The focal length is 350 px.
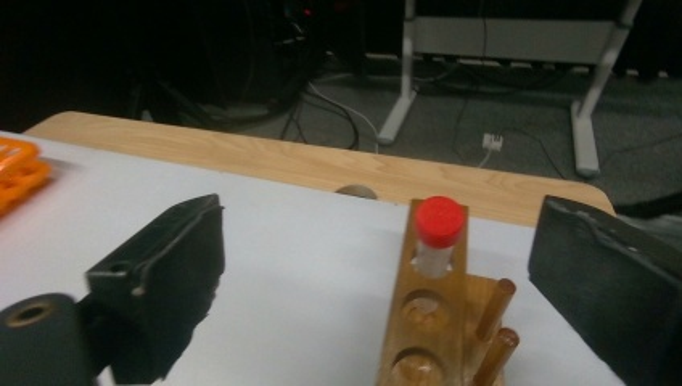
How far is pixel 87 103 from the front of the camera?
123.5 cm

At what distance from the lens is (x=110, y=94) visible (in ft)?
4.335

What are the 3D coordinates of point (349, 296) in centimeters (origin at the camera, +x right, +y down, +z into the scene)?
(0.7, 8.0, 26.9)

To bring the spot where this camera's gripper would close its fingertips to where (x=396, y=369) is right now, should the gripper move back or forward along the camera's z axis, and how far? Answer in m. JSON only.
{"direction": "forward", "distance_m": 0.036}

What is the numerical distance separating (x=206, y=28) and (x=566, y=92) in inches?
65.39

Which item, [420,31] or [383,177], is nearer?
[383,177]

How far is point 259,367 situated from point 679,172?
161.1 cm

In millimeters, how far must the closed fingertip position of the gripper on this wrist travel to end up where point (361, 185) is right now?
278

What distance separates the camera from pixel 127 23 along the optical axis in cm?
130.6

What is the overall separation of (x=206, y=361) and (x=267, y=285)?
68mm

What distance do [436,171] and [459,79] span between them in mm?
1650

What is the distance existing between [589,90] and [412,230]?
1541mm

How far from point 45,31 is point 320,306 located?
1.334m

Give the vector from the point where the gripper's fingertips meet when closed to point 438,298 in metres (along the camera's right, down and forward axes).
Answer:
(0.039, 0.045, 0.059)

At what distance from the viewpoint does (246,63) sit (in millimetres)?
1478

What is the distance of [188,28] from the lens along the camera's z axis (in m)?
1.377

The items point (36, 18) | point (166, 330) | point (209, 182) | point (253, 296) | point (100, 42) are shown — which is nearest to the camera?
point (166, 330)

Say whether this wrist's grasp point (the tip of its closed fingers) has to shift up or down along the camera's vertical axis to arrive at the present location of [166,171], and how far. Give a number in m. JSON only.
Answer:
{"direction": "up", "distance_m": 0.031}

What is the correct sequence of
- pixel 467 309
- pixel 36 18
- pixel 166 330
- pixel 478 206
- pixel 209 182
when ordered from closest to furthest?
pixel 166 330 < pixel 467 309 < pixel 478 206 < pixel 209 182 < pixel 36 18

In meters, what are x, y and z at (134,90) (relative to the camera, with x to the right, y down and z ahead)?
(-0.844, -0.416, 1.422)

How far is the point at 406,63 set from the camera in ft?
5.112

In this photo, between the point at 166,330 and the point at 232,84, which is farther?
the point at 232,84

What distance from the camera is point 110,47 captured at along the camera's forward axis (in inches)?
50.90

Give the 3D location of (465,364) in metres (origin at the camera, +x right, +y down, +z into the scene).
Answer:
(0.076, 0.105, 0.212)

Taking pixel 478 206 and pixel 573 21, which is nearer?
pixel 478 206

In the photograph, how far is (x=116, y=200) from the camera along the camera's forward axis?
375mm

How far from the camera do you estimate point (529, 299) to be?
0.255 metres
